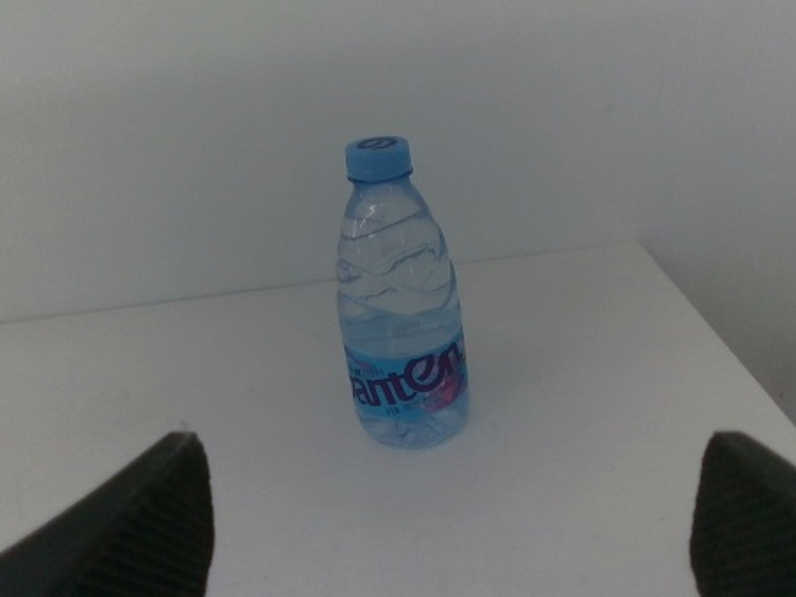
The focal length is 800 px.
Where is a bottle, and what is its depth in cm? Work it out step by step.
Location: (398, 287)
Opposite edges: (378, 138), (416, 447)
Size in the image = sqrt((416 - 378)**2 + (447 - 138)**2) = 311 px
Real size ~ 16.6 cm
Depth = focal length * real size / size in the image = 800 * 16.6 / 311 = 42.7 cm
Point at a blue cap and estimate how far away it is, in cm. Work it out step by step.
Location: (378, 156)
Opposite edges: (346, 158), (410, 158)
Size in the image = 410 - 346 = 64 px
Real size ~ 3.0 cm
Depth = focal length * real size / size in the image = 800 * 3.0 / 64 = 37.5 cm
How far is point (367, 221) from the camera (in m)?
0.39
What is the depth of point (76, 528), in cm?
8.7
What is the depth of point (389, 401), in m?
0.41
